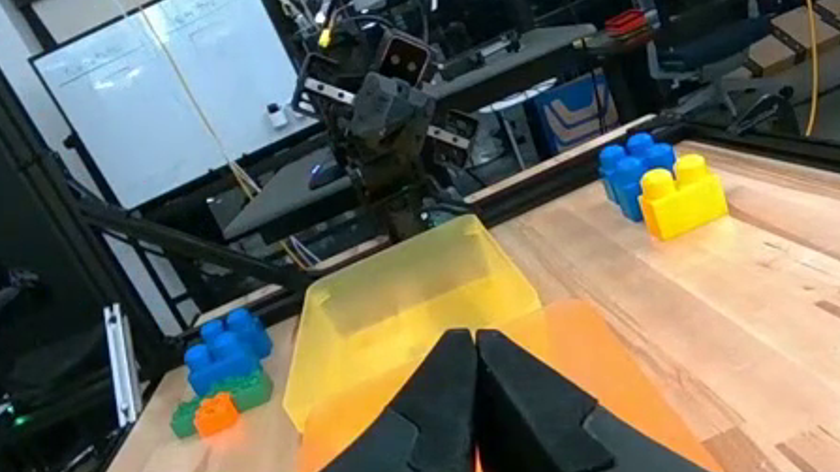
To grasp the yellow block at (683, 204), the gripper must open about 69 mm.
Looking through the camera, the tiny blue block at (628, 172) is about 609 mm away.
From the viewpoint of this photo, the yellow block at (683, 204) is 532 mm away.
